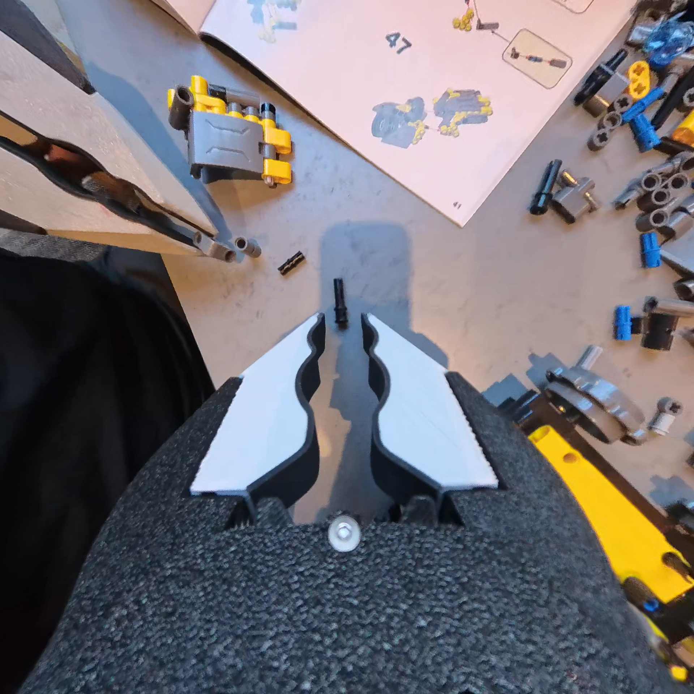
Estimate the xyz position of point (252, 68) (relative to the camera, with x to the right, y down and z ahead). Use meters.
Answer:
(-0.052, -0.153, 0.160)

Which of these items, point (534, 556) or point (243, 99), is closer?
point (534, 556)

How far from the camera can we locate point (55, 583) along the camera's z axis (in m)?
0.188

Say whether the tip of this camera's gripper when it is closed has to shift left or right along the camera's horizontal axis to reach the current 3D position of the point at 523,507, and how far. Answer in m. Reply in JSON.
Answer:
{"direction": "right", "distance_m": 0.037}

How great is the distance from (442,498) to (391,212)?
0.453 feet

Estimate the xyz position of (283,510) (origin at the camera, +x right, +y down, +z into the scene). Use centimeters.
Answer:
(-1.3, 3.3, 5.8)

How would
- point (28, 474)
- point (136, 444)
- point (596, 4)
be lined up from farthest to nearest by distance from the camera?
point (136, 444)
point (28, 474)
point (596, 4)

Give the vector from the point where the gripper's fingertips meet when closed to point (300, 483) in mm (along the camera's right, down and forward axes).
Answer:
(-11, 48, -81)

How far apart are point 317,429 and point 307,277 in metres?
0.086

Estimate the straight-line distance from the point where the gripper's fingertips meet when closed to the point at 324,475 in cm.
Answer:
9.0

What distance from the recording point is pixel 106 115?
11.9 cm

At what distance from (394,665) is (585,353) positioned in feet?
0.513

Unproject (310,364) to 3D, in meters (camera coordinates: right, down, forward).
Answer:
(-0.013, 0.006, 0.102)

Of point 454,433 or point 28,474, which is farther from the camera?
point 28,474

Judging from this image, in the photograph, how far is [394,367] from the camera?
0.326 ft

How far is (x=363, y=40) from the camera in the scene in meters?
0.145

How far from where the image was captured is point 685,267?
12.8 centimetres

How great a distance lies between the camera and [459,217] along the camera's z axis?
0.148 meters

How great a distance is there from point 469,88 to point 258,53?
0.350ft

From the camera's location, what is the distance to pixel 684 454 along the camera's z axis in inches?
5.38

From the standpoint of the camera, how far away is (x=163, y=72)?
0.552ft

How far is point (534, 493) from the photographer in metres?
0.062

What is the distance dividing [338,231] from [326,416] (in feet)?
0.338

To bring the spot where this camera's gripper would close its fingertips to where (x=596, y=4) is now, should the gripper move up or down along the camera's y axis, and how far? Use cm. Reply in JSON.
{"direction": "up", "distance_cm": 14.2}

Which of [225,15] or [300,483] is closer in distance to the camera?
[300,483]

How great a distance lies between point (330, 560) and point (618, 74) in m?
0.211

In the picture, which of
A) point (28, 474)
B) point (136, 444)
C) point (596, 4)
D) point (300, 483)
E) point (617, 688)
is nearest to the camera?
point (617, 688)
